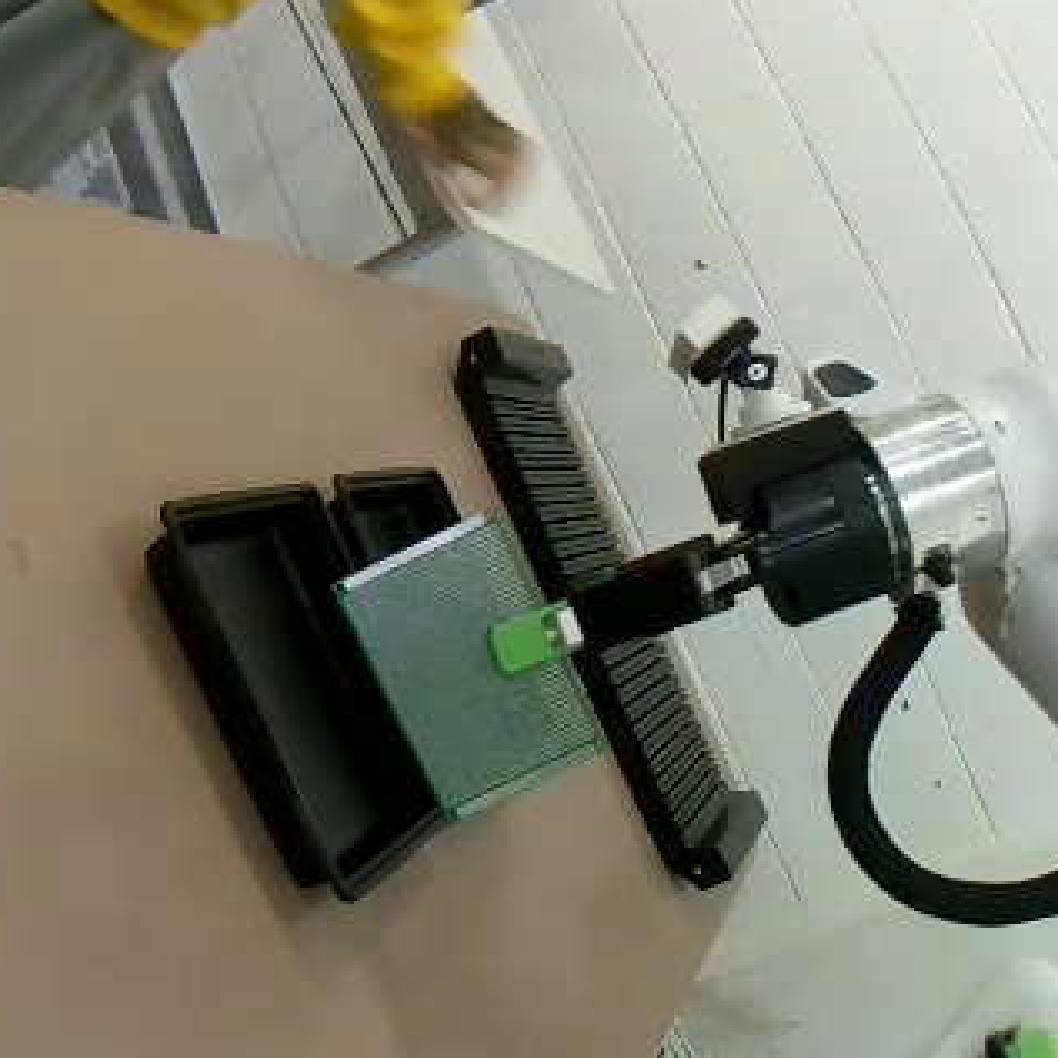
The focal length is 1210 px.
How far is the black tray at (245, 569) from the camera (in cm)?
55.9
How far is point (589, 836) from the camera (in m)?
0.836
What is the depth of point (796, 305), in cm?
202.0
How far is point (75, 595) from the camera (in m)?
0.441
